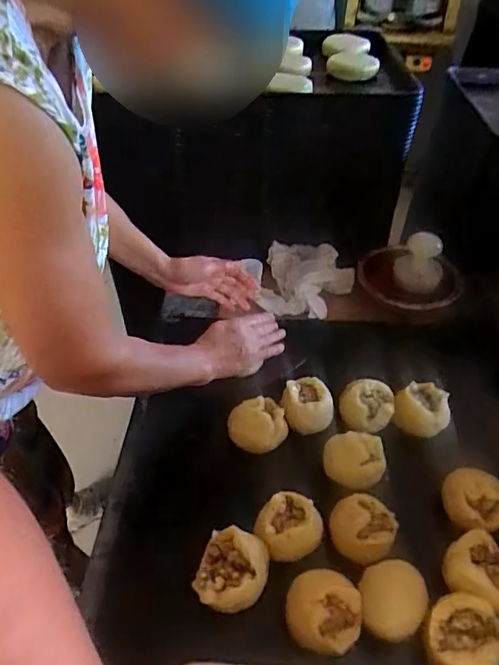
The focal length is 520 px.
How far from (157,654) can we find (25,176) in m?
0.55

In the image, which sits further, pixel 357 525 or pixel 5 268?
pixel 357 525

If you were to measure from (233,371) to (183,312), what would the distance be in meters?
0.23

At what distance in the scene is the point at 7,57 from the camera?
38.5 cm

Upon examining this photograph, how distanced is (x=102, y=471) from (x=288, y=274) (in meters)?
0.85

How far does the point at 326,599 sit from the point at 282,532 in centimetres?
8.5

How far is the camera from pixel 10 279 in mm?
479

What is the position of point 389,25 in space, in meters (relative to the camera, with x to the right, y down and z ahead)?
(0.625, -1.370, 2.306)

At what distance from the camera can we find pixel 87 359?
20.96 inches

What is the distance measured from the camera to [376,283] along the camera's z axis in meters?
0.93

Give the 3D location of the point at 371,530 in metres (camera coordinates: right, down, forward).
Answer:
(0.140, 0.228, 0.594)

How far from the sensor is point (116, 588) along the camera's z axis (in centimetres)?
62.8

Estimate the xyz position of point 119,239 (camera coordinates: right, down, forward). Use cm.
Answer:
(-20.4, -14.6, 81.3)

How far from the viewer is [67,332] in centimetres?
50.8

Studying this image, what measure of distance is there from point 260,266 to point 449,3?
7.196 ft

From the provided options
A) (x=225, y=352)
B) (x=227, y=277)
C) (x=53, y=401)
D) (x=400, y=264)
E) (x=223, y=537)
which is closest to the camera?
(x=223, y=537)

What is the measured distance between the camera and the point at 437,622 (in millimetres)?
531

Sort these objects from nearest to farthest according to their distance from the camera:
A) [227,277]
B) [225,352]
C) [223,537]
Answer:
[223,537], [225,352], [227,277]

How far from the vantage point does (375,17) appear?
220.3cm

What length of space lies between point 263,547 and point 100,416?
987mm

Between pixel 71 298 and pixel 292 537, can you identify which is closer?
pixel 71 298

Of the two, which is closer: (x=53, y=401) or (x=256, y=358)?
(x=256, y=358)

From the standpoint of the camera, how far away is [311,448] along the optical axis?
72.0 cm
